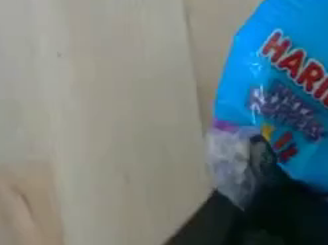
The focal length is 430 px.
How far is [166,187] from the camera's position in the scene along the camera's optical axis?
0.364 feet

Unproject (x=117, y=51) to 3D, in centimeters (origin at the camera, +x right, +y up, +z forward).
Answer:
(-1.1, 1.8, 11.2)

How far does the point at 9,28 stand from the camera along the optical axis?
0.121 m

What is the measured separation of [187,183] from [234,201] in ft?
0.072

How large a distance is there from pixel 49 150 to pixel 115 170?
1.9cm

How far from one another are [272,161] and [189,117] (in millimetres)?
29

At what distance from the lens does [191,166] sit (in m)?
0.109

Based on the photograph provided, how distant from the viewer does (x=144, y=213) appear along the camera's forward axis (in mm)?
113

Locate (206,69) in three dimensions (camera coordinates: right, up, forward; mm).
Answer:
(11, 13, 106)

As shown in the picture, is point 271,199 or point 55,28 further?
point 55,28

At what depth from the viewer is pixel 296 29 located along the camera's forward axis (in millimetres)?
79

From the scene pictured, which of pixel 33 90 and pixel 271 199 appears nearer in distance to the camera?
pixel 271 199

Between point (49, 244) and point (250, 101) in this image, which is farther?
point (49, 244)

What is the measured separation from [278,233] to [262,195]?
0.039 feet

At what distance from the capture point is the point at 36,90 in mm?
120

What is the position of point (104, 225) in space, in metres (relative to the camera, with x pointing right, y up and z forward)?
(-0.015, -0.027, 0.117)

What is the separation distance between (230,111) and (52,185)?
5.7cm

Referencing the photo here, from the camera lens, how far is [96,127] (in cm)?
11.5

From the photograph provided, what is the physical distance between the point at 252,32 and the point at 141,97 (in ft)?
0.127

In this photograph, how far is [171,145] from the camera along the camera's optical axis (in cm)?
11.0

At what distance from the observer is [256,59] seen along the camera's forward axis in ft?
0.269
